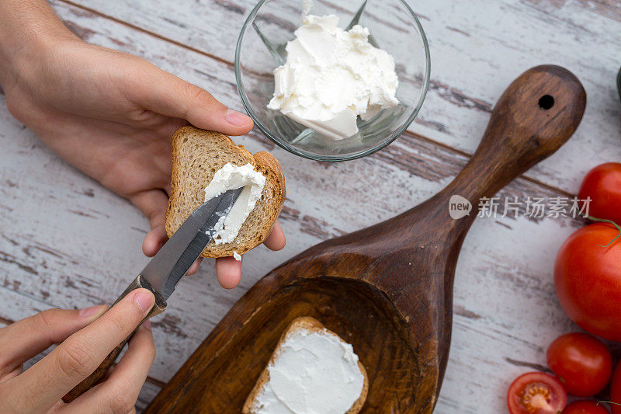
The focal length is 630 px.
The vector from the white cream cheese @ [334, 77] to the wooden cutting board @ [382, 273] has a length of 5.6 inches.
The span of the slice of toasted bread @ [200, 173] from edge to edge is 3.0 inches.
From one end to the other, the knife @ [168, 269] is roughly 6.9 inches.
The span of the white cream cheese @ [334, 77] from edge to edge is 3.4 inches.
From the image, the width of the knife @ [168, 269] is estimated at 0.9 inches.
